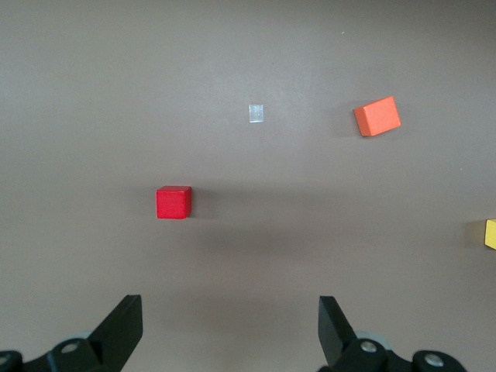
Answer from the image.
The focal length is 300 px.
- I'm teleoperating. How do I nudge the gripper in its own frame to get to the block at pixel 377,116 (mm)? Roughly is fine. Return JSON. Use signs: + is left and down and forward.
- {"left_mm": -210, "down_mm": -149, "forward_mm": 321}
